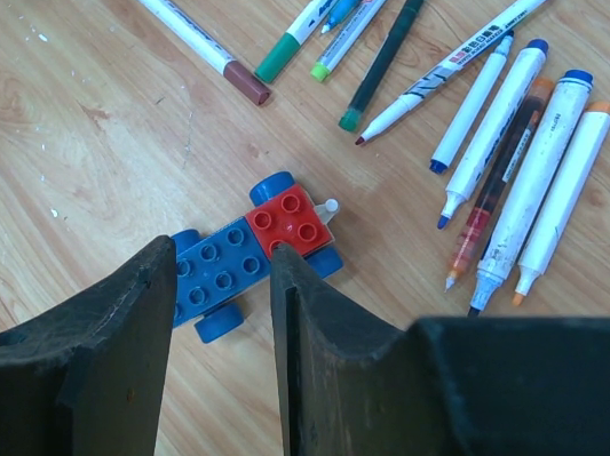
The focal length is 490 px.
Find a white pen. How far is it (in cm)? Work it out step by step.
Location: (591, 132)
Edges: (514, 304), (604, 101)
Apparent size = sqrt((604 - 514)^2 + (304 - 101)^2) = 222 px
Actual size: about 11.3 cm
Distance = focal length * actual size / apparent size = 490 * 11.3 / 222 = 24.9 cm
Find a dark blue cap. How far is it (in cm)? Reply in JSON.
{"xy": [575, 74], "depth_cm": 24.6}
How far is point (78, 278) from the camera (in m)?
0.318
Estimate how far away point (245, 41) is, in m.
0.307
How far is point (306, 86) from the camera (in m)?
0.294
